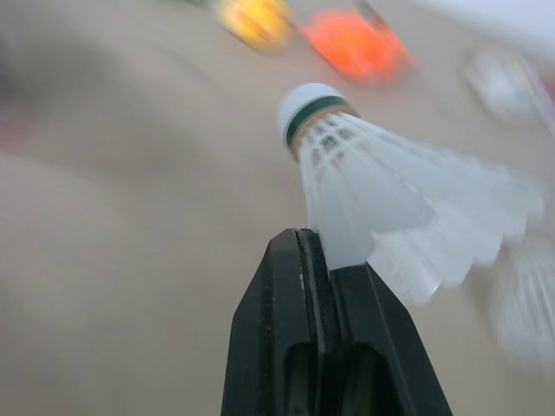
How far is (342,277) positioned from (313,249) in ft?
0.034

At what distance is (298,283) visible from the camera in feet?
0.215

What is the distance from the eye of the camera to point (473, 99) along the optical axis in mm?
411

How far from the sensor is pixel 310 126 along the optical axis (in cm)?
10.5

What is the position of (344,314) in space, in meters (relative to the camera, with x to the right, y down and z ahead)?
(0.012, 0.019, 0.061)

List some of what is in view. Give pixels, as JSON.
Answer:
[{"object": "shuttlecock", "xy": [381, 191]}]

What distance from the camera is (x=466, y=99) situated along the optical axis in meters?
0.408

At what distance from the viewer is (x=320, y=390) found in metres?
0.061

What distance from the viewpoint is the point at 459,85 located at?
0.425 meters

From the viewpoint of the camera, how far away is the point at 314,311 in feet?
0.204

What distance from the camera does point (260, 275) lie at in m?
0.072

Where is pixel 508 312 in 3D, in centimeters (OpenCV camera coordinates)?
(15.8, 7.1, 23.1)
